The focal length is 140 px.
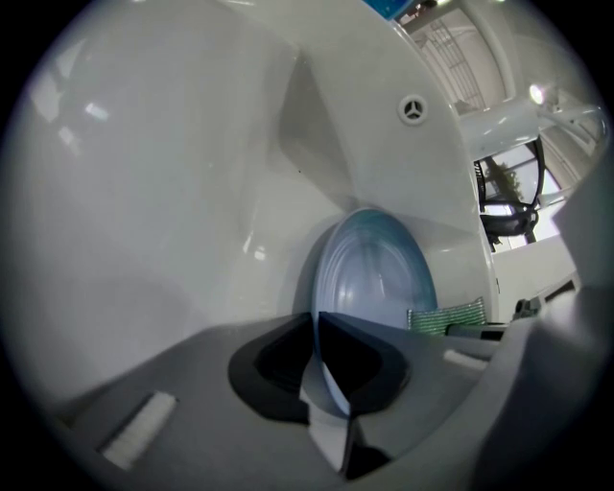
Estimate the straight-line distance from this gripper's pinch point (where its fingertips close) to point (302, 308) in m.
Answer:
0.016

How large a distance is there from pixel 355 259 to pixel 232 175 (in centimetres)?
13.3

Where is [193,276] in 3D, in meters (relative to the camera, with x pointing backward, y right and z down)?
(-0.065, -0.064, 0.018)

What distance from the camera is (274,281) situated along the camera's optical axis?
0.320ft

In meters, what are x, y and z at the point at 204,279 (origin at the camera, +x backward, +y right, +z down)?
(-0.069, -0.059, 0.020)

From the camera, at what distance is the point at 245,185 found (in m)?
0.090

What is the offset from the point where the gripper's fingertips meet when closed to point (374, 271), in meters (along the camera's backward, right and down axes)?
(-0.049, 0.068, -0.020)

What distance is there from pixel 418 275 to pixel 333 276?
0.548 feet

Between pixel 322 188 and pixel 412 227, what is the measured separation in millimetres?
154

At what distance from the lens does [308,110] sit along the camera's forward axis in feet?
0.293

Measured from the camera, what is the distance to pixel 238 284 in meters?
0.082

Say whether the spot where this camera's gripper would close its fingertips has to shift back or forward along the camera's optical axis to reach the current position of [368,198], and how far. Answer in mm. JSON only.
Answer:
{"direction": "forward", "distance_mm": 56}

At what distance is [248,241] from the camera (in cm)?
9.0

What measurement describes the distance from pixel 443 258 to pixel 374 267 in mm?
195

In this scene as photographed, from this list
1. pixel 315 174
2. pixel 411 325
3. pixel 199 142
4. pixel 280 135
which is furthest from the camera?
pixel 411 325

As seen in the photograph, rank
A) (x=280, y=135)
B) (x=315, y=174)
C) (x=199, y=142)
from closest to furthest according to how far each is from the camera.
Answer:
(x=199, y=142) < (x=280, y=135) < (x=315, y=174)

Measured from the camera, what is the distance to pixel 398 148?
109 mm

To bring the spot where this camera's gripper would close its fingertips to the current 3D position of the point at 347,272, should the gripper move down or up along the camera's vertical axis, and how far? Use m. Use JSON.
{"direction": "up", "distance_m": 0.024}

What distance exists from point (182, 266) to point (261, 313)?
0.216 feet

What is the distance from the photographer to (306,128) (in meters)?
0.101

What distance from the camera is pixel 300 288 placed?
12.0 cm

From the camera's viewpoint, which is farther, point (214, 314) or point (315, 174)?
point (315, 174)

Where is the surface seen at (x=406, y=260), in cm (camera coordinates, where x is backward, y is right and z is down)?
(-19.5, 14.7, 2.6)

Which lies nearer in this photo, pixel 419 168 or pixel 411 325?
pixel 419 168

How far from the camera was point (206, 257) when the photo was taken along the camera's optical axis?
7.1 cm

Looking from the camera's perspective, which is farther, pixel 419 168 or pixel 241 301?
pixel 419 168

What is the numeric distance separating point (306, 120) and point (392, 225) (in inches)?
6.26
